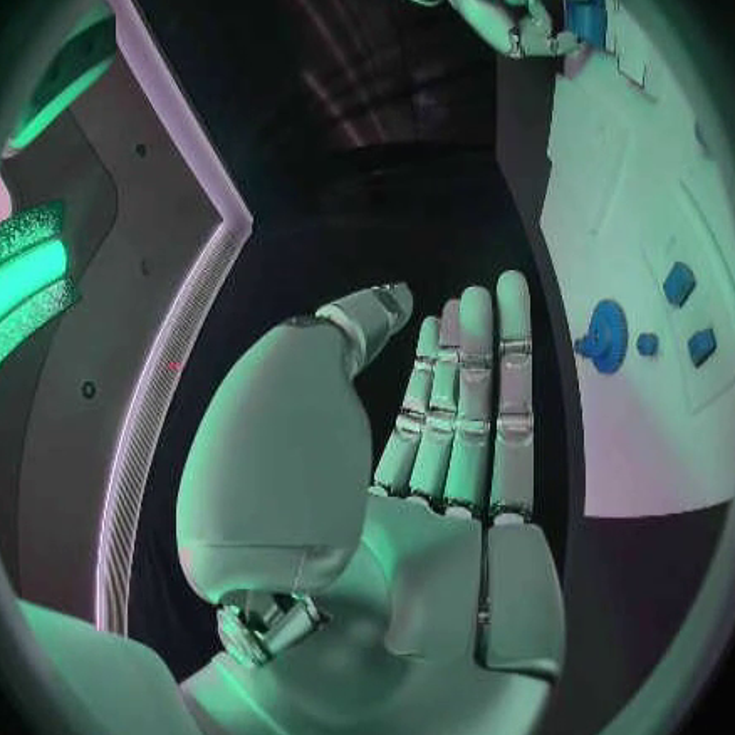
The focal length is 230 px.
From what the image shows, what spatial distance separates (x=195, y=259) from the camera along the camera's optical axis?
1287 millimetres

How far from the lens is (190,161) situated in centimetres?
105.2

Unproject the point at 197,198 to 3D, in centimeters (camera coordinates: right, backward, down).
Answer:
(-122.7, -118.8, -97.9)

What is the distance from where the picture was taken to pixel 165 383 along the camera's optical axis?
1152 millimetres

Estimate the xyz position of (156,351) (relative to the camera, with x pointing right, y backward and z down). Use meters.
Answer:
(-1.390, -1.110, -0.079)

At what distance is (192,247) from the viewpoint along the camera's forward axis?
4.092 ft

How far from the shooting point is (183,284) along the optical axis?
1.246 metres

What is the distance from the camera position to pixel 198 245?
4.238 ft

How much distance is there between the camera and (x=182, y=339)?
123.7cm

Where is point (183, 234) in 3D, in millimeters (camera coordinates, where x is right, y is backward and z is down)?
(-1280, -1166, -746)

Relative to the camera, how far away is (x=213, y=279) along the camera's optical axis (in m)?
1.387

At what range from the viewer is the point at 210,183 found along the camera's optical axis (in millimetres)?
1231
